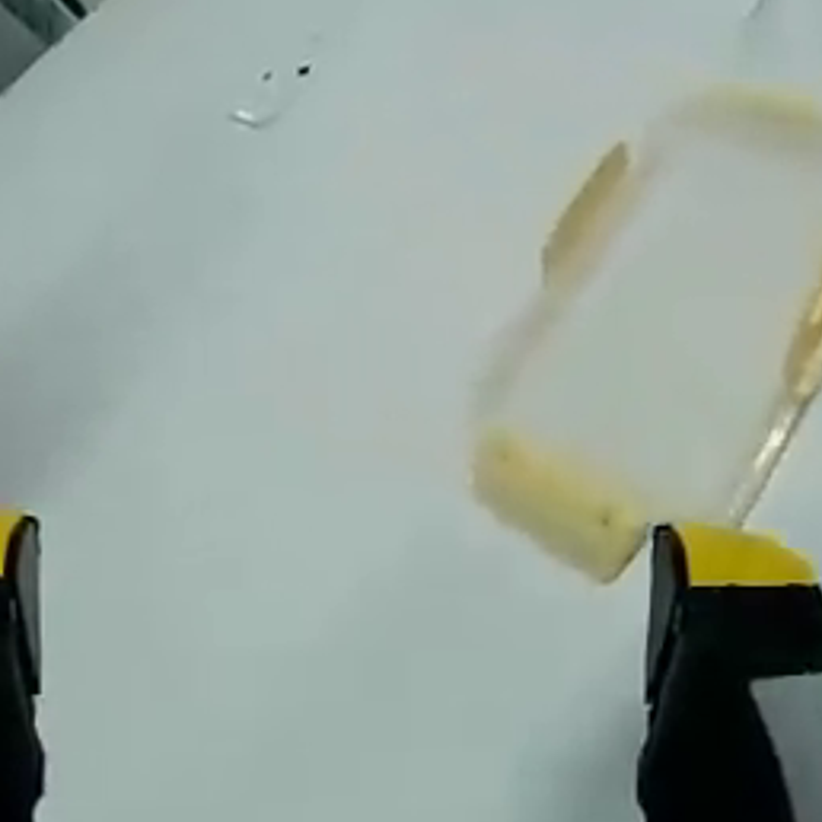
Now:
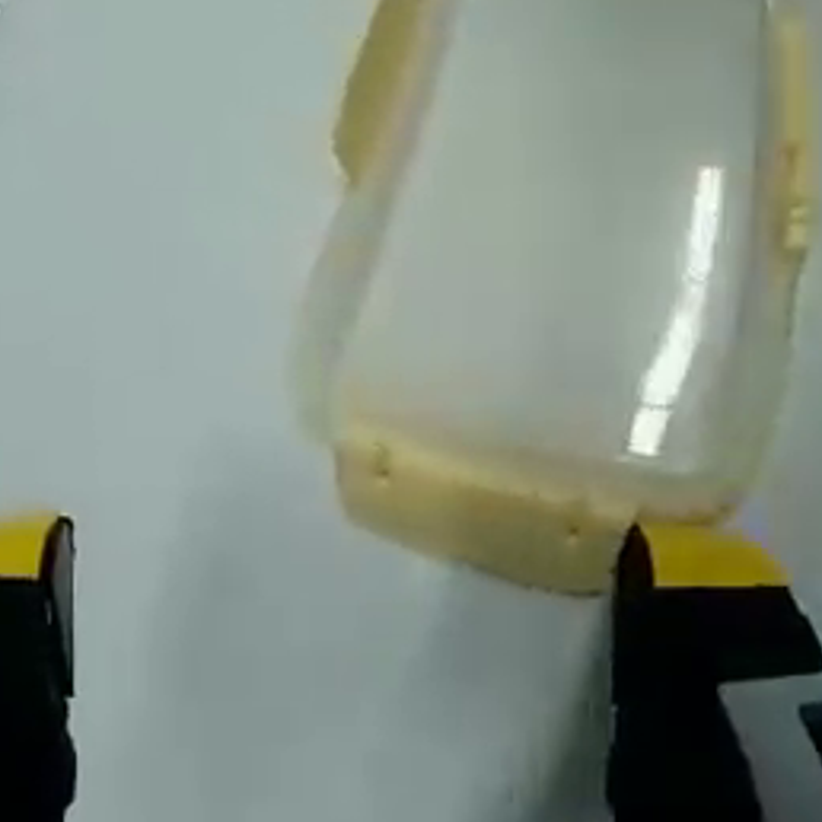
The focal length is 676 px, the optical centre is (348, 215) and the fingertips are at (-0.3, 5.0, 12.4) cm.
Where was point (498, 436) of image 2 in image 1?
[585, 459]
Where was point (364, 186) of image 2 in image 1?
[552, 288]
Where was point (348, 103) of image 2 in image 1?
[554, 234]
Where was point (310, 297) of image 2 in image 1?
[494, 347]
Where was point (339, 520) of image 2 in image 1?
[471, 510]
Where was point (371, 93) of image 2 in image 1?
[572, 228]
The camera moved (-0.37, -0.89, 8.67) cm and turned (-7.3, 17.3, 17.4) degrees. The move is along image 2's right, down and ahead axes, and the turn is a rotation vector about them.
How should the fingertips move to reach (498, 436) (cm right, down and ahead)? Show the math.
Same point in image 1: (585, 459)
Lens distortion: too large to triangulate
Depth ~ 13.8 cm
Right of the camera ~ 3.2 cm
Down from the camera ~ 4.8 cm
From the fingertips = (right, down, depth) - fingertips = (3.2, 4.8, 13.8) - (-0.3, 5.0, 12.4) = (3.5, -0.2, 1.4) cm
Between the fingers? maybe
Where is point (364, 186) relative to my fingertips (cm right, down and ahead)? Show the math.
Same point in image 1: (552, 288)
Lens distortion: too large to triangulate
Depth ~ 17.9 cm
Right of the camera = (x - centre x) * depth / focal length = (364 - 348) * 17.9 / 676 = 0.4 cm
Down from the camera = (y - centre y) * depth / focal length = (186 - 215) * 17.9 / 676 = -0.8 cm
From the fingertips = (right, down, depth) - fingertips = (0.4, -0.8, 17.9) - (-0.3, 5.0, 12.4) = (0.7, -5.8, 5.5) cm
Between the fingers? no
